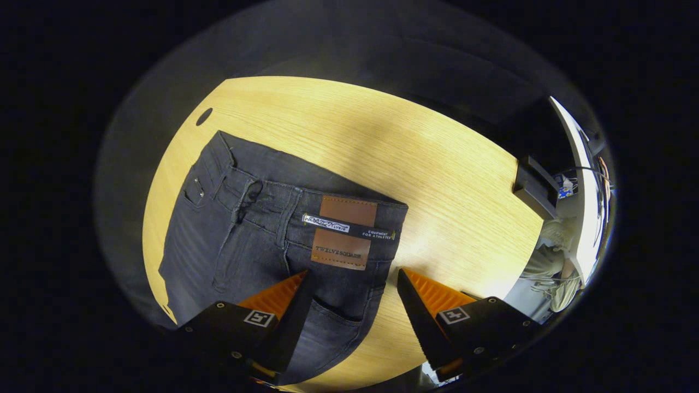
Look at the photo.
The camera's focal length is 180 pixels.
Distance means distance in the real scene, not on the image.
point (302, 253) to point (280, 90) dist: 12 in
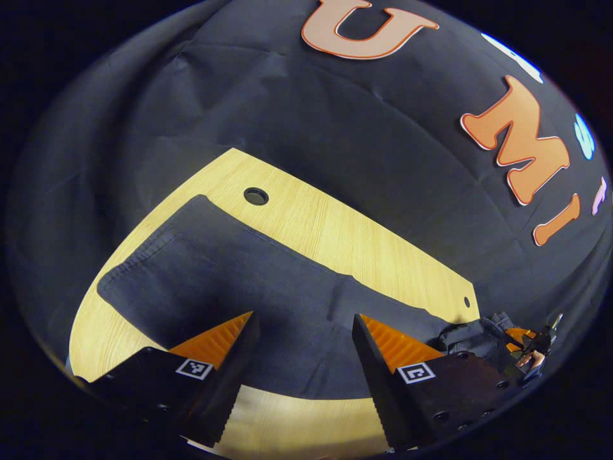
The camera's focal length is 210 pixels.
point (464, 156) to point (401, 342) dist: 18 in
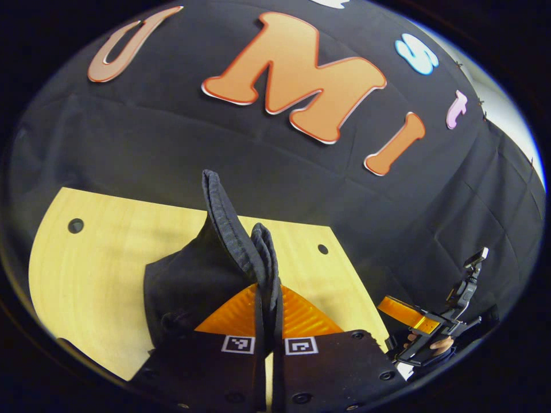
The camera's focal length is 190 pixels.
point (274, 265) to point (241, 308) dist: 2 in
